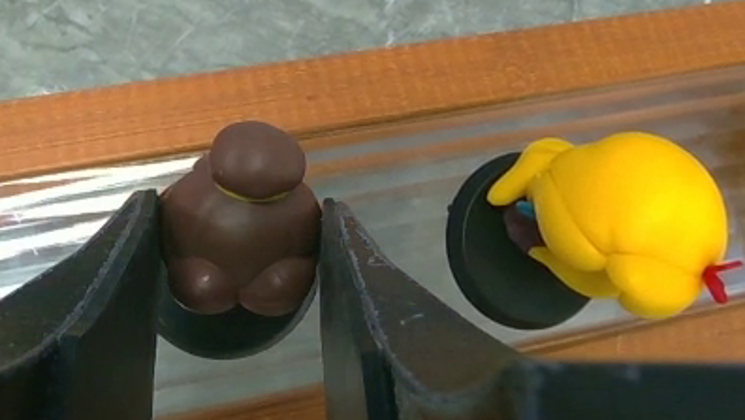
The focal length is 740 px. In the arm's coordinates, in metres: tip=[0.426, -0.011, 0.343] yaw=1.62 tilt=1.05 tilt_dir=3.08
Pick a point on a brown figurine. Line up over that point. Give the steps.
Brown figurine: at (239, 217)
Going straight down, the gripper lands at: (248, 214)
Error right in the picture ~ -0.003 m
Error up in the picture ~ -0.001 m
Picture right, in the arm's axes = (cos(yaw), sin(yaw)) = (cos(1.62), sin(1.62)) = (-0.049, 0.999)
Picture up, in the arm's axes = (-sin(yaw), cos(yaw)) = (-0.999, -0.049)
Move = error right * picture right + error up * picture up = -0.003 * (-0.049, 0.999) + (-0.001) * (-0.999, -0.049) = (0.001, -0.003) m
New position = tip + move = (0.426, -0.011) + (0.001, -0.003) = (0.427, -0.014) m
Length of the move = sqrt(0.001**2 + (-0.003)**2) = 0.003 m
Lined up already (within 0.02 m)? 0.003 < 0.02, so yes
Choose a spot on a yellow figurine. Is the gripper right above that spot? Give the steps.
Yellow figurine: at (629, 211)
Going straight down, the gripper lands at: (248, 214)
Error right in the picture ~ 0.071 m
Error up in the picture ~ 0.001 m
Picture right, in the arm's axes = (cos(yaw), sin(yaw)) = (cos(1.62), sin(1.62)) = (-0.049, 0.999)
Picture up, in the arm's axes = (-sin(yaw), cos(yaw)) = (-0.999, -0.049)
Move = error right * picture right + error up * picture up = 0.071 * (-0.049, 0.999) + 0.001 * (-0.999, -0.049) = (-0.004, 0.071) m
New position = tip + move = (0.426, -0.011) + (-0.004, 0.071) = (0.422, 0.060) m
Length of the move = sqrt((-0.004)**2 + 0.071**2) = 0.071 m
Lined up (within 0.02 m)? 0.071 >= 0.02, so no
